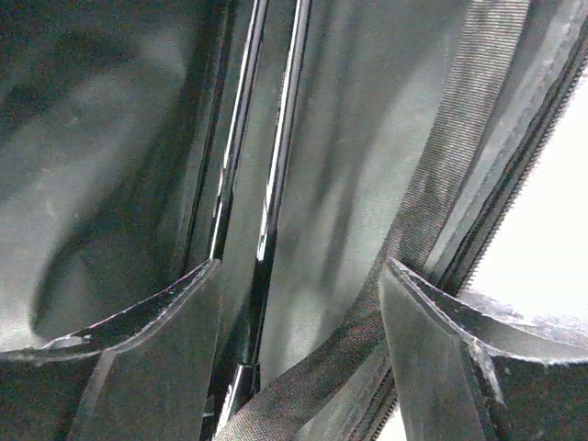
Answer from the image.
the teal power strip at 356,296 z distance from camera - not in the image
pixel 327,415 z distance from camera - 5.9 inches
the webbing strap at 433,211 range from camera - 5.5 inches
